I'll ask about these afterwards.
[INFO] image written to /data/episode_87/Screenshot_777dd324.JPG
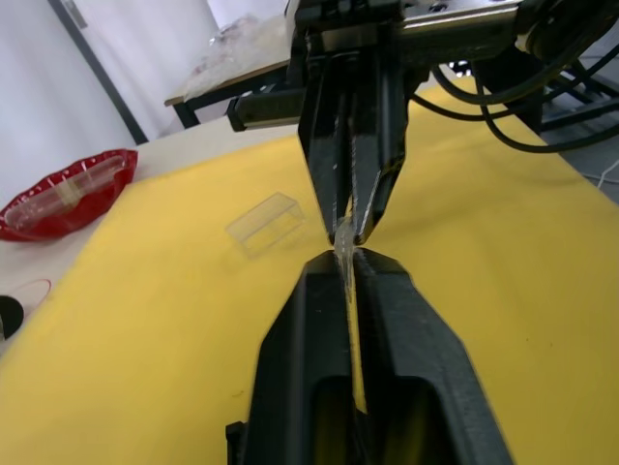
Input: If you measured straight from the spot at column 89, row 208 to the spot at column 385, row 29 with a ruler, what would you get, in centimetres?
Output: around 54.4cm
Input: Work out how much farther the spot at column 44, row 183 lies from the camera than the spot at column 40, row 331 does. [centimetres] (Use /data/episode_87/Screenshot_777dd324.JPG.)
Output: around 29.5cm
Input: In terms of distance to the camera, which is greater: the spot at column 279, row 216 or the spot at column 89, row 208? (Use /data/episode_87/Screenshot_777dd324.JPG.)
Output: the spot at column 89, row 208
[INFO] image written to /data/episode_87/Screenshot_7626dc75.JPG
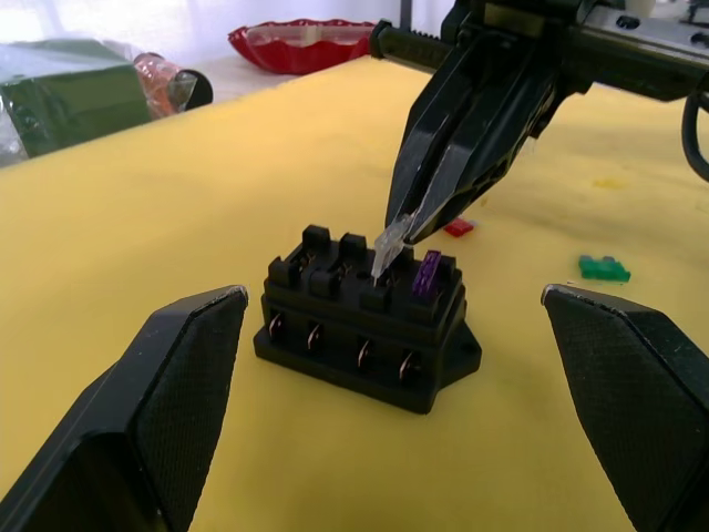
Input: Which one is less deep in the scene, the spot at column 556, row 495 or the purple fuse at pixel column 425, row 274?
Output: the spot at column 556, row 495
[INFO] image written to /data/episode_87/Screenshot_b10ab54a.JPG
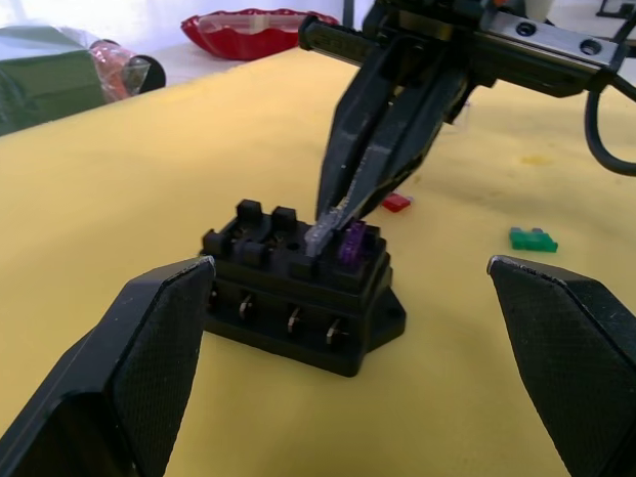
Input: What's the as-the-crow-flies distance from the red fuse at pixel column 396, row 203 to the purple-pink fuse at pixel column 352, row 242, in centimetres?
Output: around 8.9cm
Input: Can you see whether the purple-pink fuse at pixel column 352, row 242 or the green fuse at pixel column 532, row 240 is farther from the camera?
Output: the green fuse
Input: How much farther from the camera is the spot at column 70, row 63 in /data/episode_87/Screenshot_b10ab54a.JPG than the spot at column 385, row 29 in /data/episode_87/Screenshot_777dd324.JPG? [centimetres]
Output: 22.1cm
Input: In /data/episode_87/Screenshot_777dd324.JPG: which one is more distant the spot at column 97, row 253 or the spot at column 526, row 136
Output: the spot at column 97, row 253
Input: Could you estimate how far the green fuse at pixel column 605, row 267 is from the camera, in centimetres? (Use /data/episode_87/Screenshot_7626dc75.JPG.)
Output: around 18.6cm
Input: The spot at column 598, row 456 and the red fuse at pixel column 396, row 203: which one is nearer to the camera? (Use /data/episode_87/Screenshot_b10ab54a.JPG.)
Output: the spot at column 598, row 456
